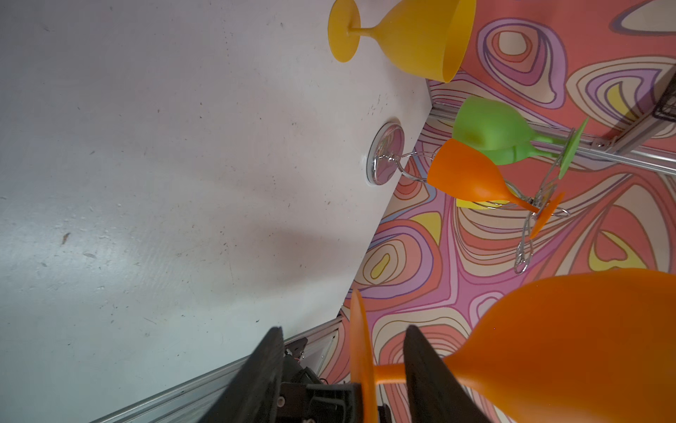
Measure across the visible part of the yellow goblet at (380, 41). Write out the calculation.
Real span ≈ 18.3 cm
Edge pixels: (329, 41), (468, 41)
Span in the image = 468 - 329 = 139 px
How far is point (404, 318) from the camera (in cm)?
72.7
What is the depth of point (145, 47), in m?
0.192
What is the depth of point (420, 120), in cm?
71.1
